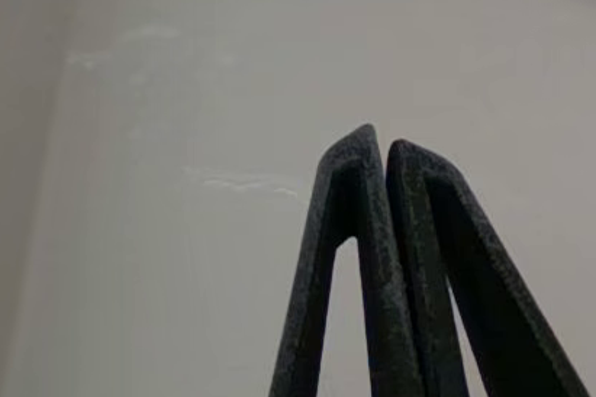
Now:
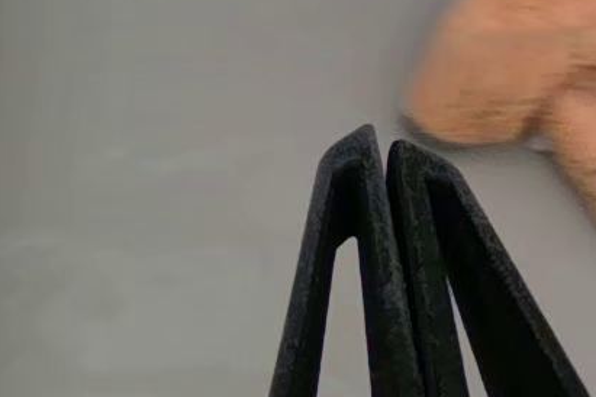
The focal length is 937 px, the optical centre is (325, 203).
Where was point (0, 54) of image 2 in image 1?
out of view
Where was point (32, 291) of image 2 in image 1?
[153, 74]
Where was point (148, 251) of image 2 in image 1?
[286, 46]
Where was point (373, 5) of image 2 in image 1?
out of view
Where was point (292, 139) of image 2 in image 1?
out of view
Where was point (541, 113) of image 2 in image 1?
out of view
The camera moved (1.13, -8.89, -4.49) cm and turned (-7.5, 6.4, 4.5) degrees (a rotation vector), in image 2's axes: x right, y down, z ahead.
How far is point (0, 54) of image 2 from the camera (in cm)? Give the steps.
In image 1: out of view, so can't triangulate
Depth ≈ 32.9 cm
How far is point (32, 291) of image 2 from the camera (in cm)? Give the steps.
In image 1: (153, 74)
Lens distortion: small
With the camera's turn undone = (153, 74) rotated by (7.5, -6.4, -4.5) degrees = (21, -40)
Shift in y = -40 - 291 = -331 px
Pixels from centre = -40 - 203 = -243 px
Depth = (focal length × move down - pixels from centre × move ahead) / shift = (937 × (-8.89) - (-243) × (-4.49)) / (-331) = (-8329.93 - 1091.07) / (-331) = -9421 / (-331) = 28.5 cm
